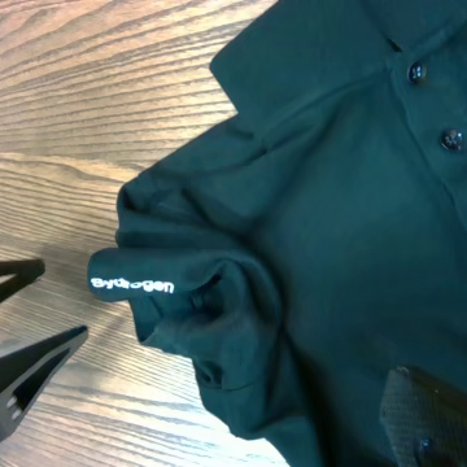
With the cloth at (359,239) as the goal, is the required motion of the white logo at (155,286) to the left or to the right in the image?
right

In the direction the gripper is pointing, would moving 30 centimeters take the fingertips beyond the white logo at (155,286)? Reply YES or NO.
YES

